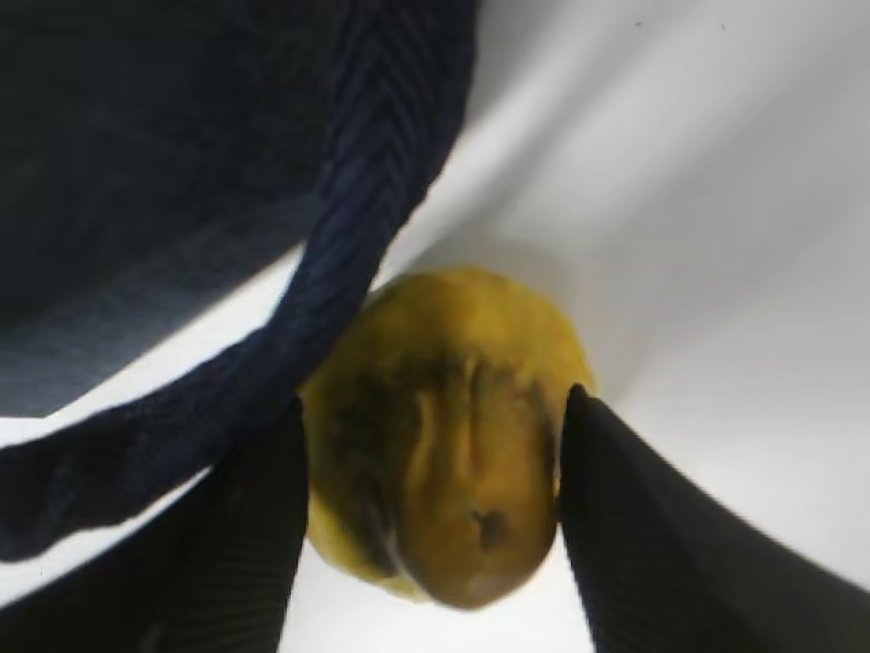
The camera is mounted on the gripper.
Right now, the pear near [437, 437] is 1.1 centimetres from the gripper tips.
